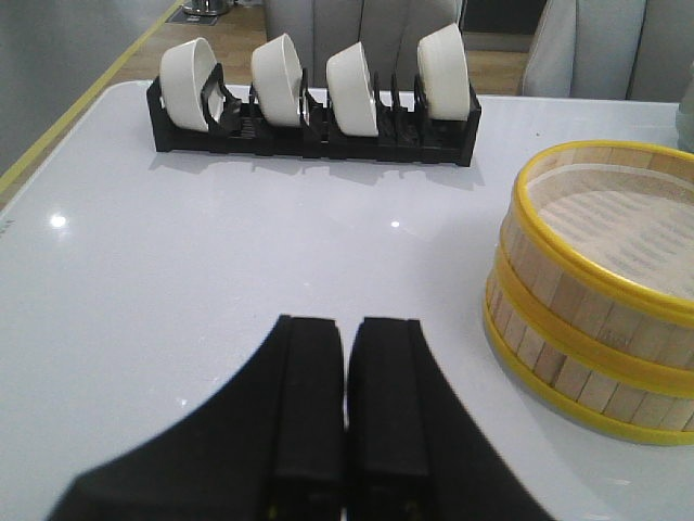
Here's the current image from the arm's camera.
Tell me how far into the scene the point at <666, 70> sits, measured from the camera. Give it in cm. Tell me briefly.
The estimated depth of the point at <666, 70> from the camera is 100.8 cm.
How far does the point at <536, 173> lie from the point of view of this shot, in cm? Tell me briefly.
In this image, the depth of the point at <536, 173> is roughly 44.1 cm.
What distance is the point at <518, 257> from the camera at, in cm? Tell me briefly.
The point at <518, 257> appears at a camera distance of 39.9 cm.
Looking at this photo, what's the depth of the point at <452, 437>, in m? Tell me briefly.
From where the picture was taken, the point at <452, 437> is about 0.081 m away.
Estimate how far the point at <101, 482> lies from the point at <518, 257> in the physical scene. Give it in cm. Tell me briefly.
The Euclidean distance from the point at <518, 257> to the point at <101, 482> measures 37.1 cm.
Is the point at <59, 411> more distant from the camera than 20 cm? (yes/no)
Yes
